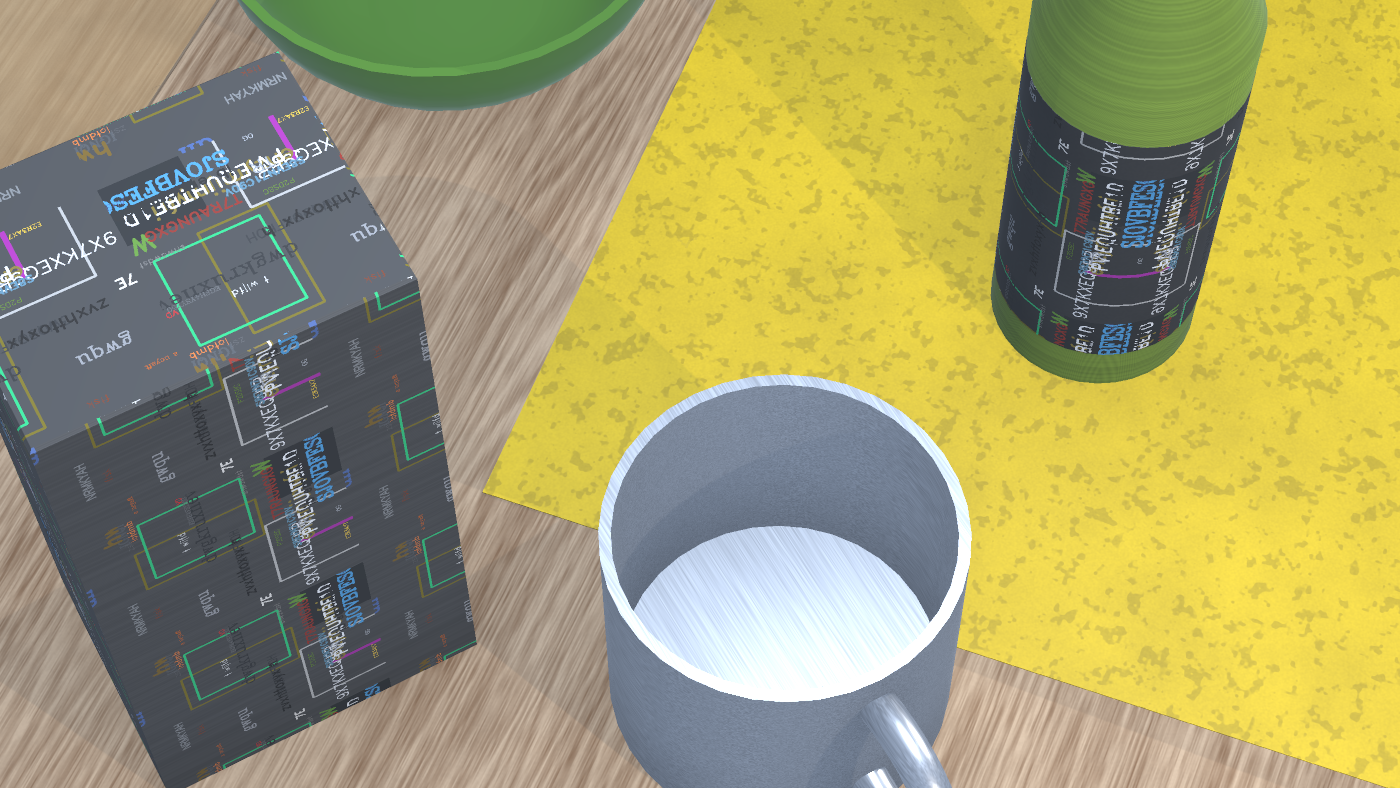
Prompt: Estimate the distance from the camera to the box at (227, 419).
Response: From the viewpoint of this photo, the box at (227, 419) is 60.7 centimetres away.

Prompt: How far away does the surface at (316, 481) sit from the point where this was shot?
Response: The z-distance from the camera to the surface at (316, 481) is 64.4 centimetres.

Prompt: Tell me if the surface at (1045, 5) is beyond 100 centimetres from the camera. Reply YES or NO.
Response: NO

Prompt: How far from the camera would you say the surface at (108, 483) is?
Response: The surface at (108, 483) has a depth from the camera of 60.2 centimetres.

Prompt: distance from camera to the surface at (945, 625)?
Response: The surface at (945, 625) is at a depth of 66.8 centimetres.

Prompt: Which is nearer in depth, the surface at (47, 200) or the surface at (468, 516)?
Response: Of the surface at (47, 200) and the surface at (468, 516), nearest the camera position is the surface at (47, 200).

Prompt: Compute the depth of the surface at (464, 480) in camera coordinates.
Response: From the viewpoint of this photo, the surface at (464, 480) is 77.6 centimetres away.

